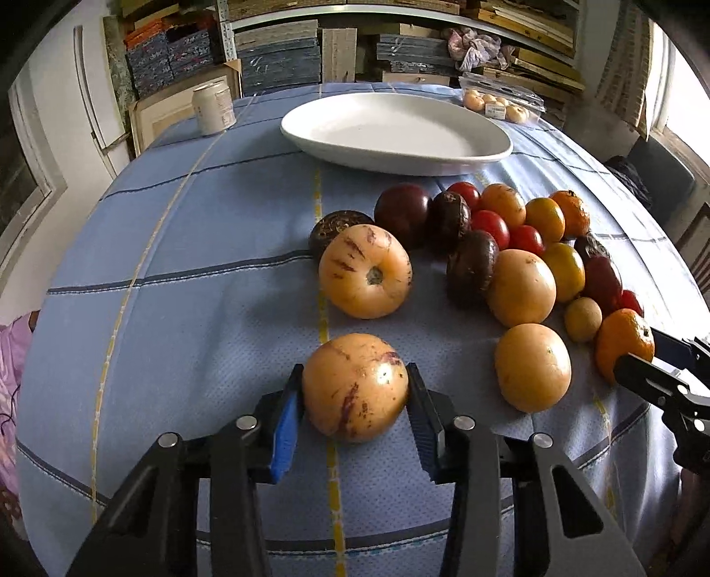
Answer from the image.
pixel (354, 495) z distance from camera: 0.095 m
pixel (238, 245) z distance from camera: 0.180 m
pixel (313, 467) z distance from camera: 0.102 m
pixel (590, 324) z distance from camera: 0.117 m
